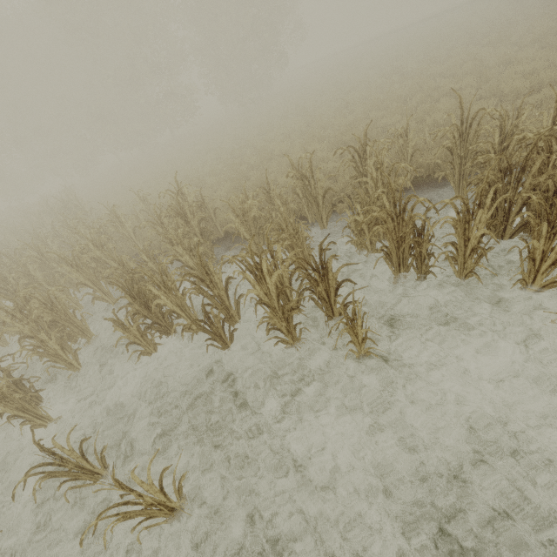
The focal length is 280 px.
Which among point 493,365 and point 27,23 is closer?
point 493,365

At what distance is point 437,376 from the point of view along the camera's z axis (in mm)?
3715

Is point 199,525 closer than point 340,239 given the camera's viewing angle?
Yes

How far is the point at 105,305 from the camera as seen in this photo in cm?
798

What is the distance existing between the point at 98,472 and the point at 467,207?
6101mm

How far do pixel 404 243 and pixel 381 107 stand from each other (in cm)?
1019

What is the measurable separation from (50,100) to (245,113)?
704 inches

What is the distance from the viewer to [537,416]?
310 centimetres

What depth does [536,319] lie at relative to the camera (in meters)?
3.82

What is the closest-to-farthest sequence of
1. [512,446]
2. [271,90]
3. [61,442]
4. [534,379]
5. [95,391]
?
[512,446] → [534,379] → [61,442] → [95,391] → [271,90]

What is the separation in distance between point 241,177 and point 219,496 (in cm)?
1032

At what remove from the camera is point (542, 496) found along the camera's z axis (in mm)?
2674

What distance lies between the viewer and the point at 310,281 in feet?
13.5

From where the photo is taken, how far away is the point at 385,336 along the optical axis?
4355mm

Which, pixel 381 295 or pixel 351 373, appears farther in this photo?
pixel 381 295

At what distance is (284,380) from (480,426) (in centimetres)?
253

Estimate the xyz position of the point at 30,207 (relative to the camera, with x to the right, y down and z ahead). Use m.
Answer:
(-16.73, -4.79, 18.81)

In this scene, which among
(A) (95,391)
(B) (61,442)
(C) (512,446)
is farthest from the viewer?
(A) (95,391)

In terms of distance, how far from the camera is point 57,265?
8.80 m

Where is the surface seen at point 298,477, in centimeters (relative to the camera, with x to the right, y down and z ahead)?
(24, 243, 340)

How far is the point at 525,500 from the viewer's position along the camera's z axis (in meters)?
2.69

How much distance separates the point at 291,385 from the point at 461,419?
2.19m

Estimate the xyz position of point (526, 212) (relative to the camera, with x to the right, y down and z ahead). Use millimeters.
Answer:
(3096, -822, 3482)
